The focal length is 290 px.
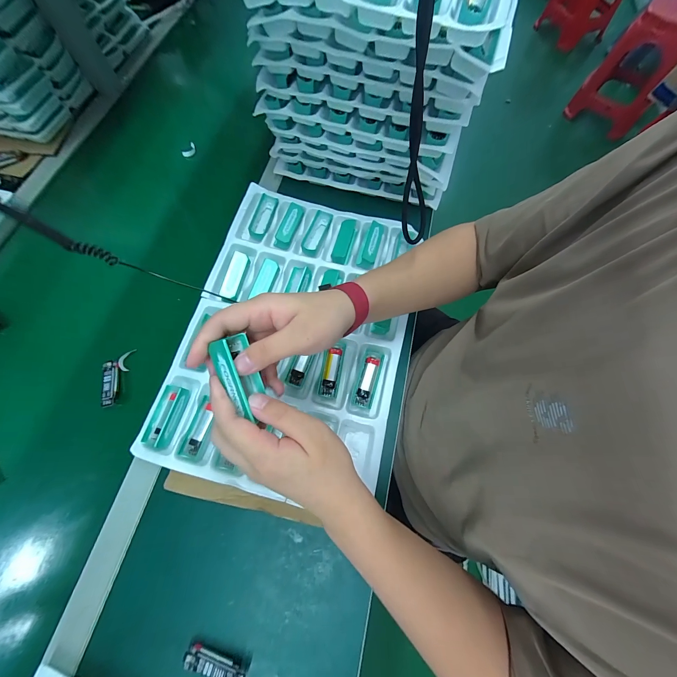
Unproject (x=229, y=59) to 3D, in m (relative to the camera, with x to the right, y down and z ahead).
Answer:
(-0.375, -0.962, 0.988)

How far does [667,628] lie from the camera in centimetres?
13.3

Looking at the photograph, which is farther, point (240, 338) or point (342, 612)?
point (342, 612)

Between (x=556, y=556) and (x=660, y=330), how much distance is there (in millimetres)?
153

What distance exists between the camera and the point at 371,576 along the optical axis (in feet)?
0.808

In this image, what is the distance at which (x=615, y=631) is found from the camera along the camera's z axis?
15.3 cm

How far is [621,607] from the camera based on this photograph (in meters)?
0.150

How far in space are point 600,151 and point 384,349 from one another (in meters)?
2.495

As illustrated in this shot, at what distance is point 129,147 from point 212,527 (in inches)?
36.92

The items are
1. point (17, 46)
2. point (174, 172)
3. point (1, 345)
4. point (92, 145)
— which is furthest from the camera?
point (174, 172)

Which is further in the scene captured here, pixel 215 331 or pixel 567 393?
pixel 215 331

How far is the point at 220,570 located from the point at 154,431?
189 millimetres

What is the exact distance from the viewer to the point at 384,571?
24.2 cm

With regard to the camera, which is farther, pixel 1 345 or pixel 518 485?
pixel 1 345

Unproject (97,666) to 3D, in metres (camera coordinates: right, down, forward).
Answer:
(-0.257, 0.349, 0.305)

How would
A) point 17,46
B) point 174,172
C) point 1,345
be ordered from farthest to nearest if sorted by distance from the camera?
point 174,172 > point 17,46 > point 1,345

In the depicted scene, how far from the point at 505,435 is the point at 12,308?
743mm

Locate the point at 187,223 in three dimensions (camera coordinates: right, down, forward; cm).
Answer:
(-48.1, -36.5, 91.2)

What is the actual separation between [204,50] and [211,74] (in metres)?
0.073

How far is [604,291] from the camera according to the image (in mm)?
194

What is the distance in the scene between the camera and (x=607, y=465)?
170 millimetres

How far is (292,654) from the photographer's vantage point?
316mm

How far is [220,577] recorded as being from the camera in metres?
0.339
